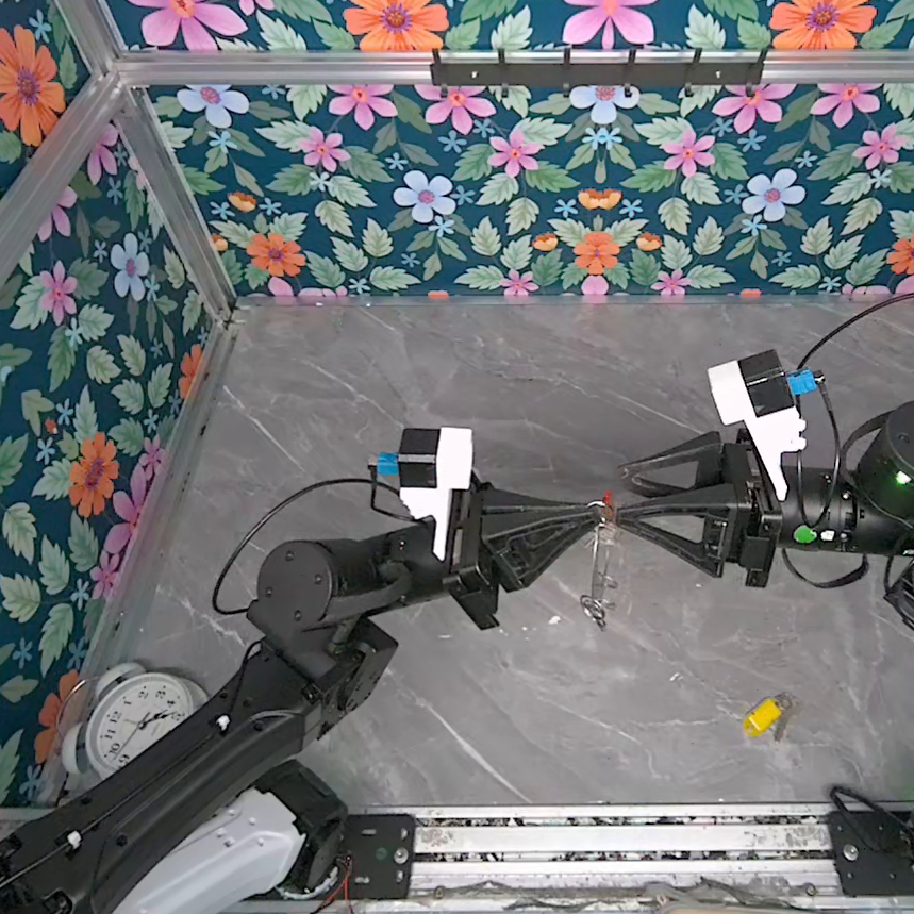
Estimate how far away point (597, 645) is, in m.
0.89
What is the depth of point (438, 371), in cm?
114.4
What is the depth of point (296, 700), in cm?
53.8
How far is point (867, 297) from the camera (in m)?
1.26
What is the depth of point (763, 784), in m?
0.80
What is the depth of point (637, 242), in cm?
118.7
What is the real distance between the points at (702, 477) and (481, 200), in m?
0.69
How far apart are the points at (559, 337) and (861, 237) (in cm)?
48.2
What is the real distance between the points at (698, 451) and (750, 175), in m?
0.67
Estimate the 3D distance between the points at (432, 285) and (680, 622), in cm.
64.5
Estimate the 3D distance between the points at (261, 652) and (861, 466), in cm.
43.6
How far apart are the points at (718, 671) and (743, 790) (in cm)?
11.9
